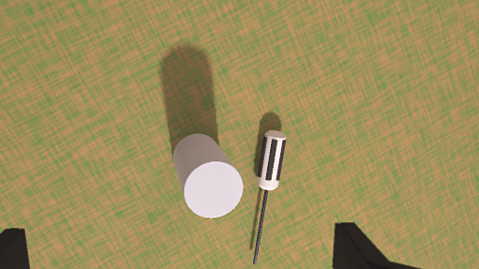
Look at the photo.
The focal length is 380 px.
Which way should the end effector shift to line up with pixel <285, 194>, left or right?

Right

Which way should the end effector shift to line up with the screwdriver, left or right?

Right

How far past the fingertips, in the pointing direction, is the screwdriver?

18.9 centimetres

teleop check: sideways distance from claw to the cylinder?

1.0 centimetres to the right

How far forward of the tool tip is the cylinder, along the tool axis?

12.3 centimetres

